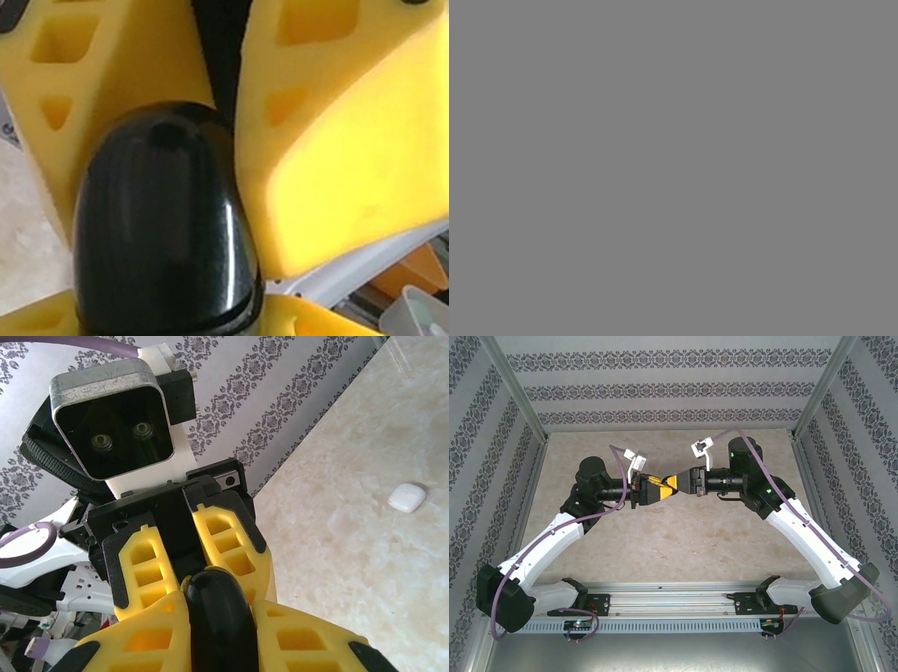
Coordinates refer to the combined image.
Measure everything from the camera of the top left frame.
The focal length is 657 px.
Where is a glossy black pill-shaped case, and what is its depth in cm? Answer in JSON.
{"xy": [163, 255], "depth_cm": 6.6}
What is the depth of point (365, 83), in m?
0.08
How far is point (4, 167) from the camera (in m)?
0.68
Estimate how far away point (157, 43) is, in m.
0.11
